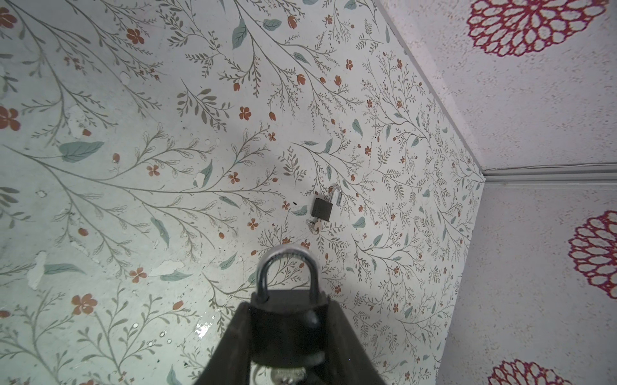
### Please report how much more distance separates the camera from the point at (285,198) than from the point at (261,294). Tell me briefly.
By about 22.0 cm.

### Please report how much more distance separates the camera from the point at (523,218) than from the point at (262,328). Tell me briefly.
By about 51.7 cm.

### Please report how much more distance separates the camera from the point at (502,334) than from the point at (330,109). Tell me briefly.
By about 18.7 cm.

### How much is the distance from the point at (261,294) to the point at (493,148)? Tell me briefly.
About 81.3 cm apart.

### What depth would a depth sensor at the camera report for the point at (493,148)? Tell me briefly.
About 62.0 cm.

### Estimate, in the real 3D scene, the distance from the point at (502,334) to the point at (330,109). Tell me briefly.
About 68.1 cm, straight-line.

